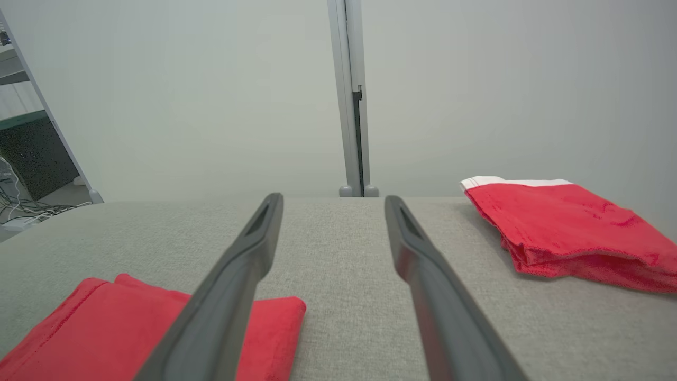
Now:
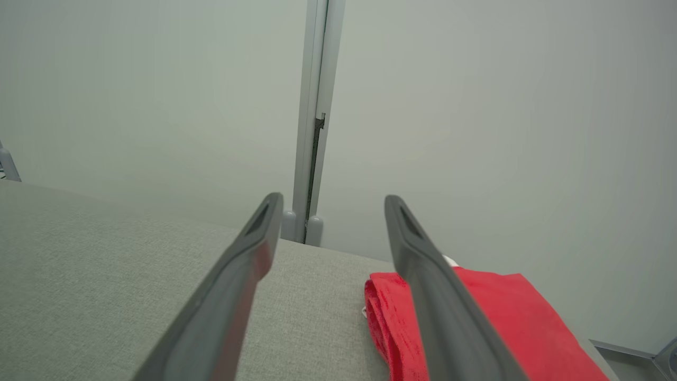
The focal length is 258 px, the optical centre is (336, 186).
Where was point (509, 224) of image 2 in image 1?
[565, 147]
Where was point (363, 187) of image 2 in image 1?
[410, 146]
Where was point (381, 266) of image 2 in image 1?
[447, 197]
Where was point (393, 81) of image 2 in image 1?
[418, 36]
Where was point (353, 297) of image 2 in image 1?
[431, 217]
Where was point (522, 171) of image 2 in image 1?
[566, 89]
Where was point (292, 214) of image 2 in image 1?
[347, 187]
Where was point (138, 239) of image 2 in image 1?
[239, 212]
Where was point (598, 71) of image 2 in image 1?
out of view
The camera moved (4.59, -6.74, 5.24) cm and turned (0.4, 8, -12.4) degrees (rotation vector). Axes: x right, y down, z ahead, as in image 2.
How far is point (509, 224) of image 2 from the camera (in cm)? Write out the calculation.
Same point in image 1: (565, 147)
Lens distortion: too large to triangulate
Depth by eye ≈ 59.2 cm
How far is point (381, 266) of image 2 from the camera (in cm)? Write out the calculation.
Same point in image 1: (447, 197)
Lens distortion: small
Corrected for the turn = (447, 197) rotated by (-0.4, -8, 12.4) degrees = (402, 217)
Disparity in y = 217 - 266 = -49 px
Pixels from centre = 217 - 186 = 31 px
Depth = (focal length * move down - pixels from centre * move ahead) / disparity = (258 * (-6.74) - 31 * 5.24) / (-49) = (-1738.92 - 162.44) / (-49) = -1901.36 / (-49) = 38.8 cm
